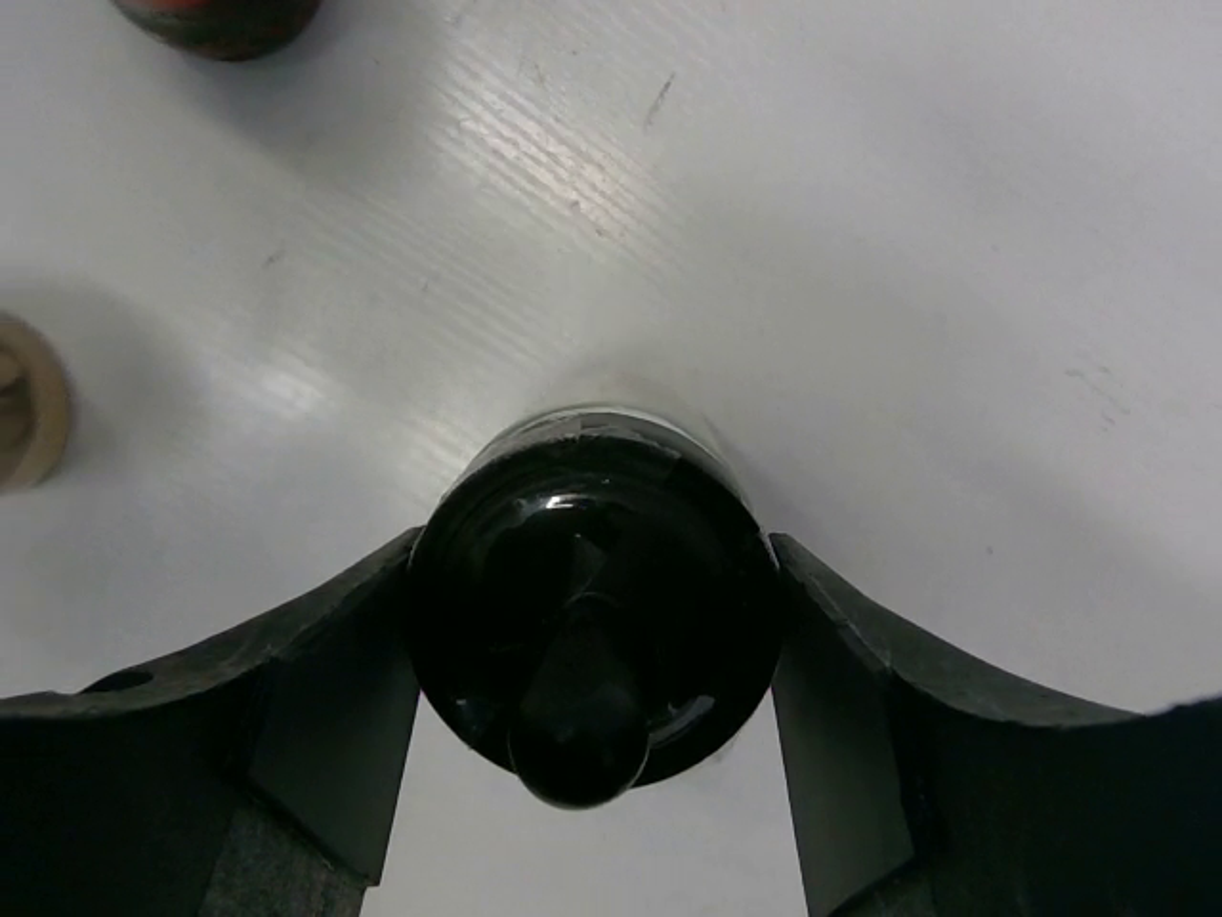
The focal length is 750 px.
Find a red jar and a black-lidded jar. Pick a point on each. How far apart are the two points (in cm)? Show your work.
Red jar: pixel (222, 29), depth ≈ 19.6 cm
Black-lidded jar: pixel (596, 587), depth ≈ 10.7 cm
Difference across the image ≈ 16.7 cm
Depth difference = 19.6 − 10.7 = 8.9 cm
Total distance = √(difference across the image² + depth difference²) = √(16.7² + 8.9²) = 18.9 cm
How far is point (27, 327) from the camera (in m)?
0.238
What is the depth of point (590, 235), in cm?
23.3
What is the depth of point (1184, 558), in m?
0.256
